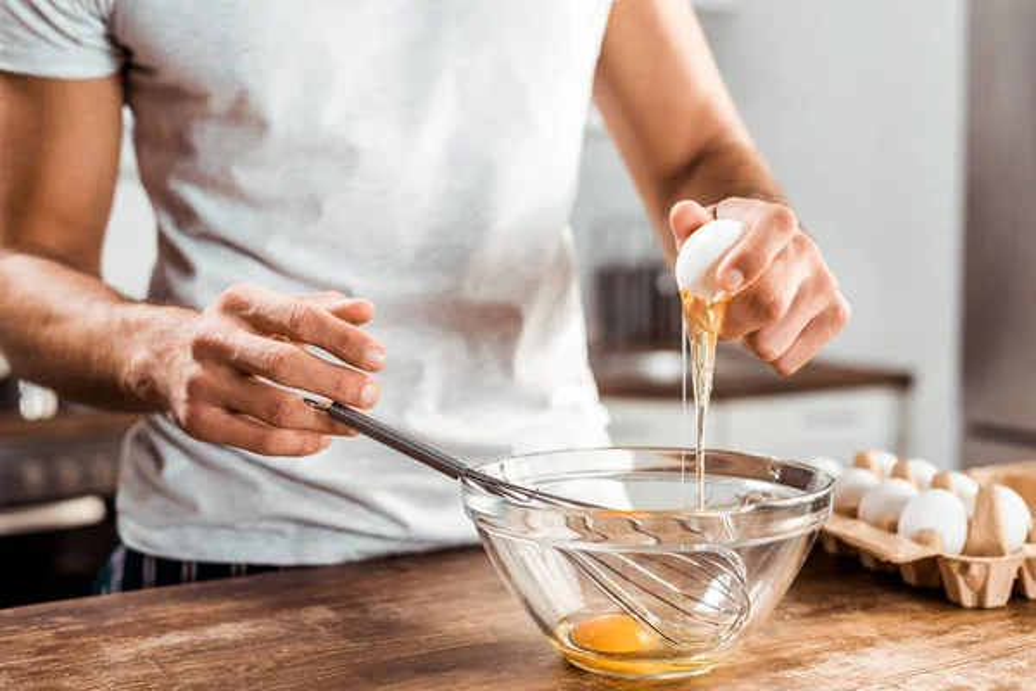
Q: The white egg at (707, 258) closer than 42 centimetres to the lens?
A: No.
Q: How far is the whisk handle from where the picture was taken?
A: 97.1 centimetres.
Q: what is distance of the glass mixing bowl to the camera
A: 91.2 centimetres.
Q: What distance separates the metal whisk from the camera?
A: 94.1 centimetres.
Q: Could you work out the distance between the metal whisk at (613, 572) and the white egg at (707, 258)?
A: 18.4 centimetres.
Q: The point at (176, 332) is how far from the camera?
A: 103.0 centimetres.
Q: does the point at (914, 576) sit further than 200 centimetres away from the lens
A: No.
